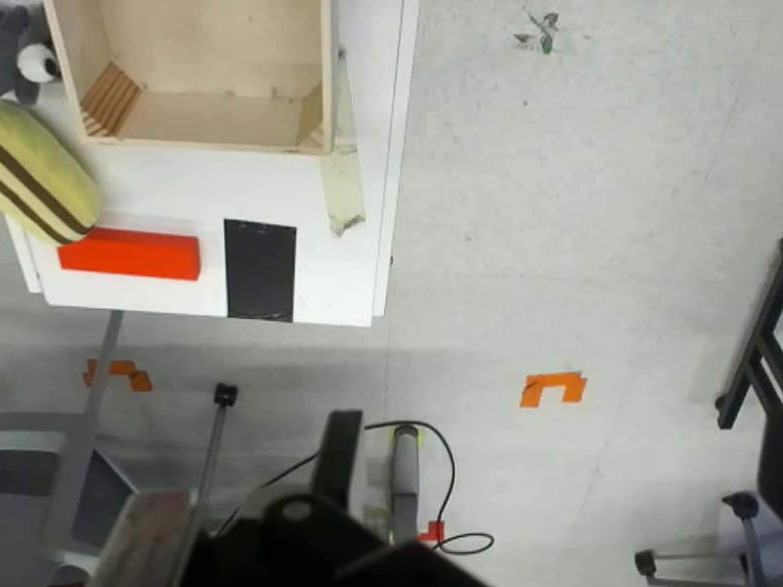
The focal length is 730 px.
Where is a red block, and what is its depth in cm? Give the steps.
Position in the image: (114, 250)
Endpoints: (62, 246), (198, 258)
Apparent size = √((198 − 62)² + (258 − 246)²) = 137 px
Physical size ≈ 8.8 cm
Depth = focal length × physical size ÷ apparent size = 730 × 8.8 ÷ 137 = 46.9 cm
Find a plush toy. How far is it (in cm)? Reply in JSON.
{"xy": [17, 63], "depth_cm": 38.3}
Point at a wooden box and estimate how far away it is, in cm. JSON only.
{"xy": [190, 71], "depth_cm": 41.5}
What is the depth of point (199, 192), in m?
0.472
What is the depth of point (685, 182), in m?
1.360
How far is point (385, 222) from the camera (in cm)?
48.8
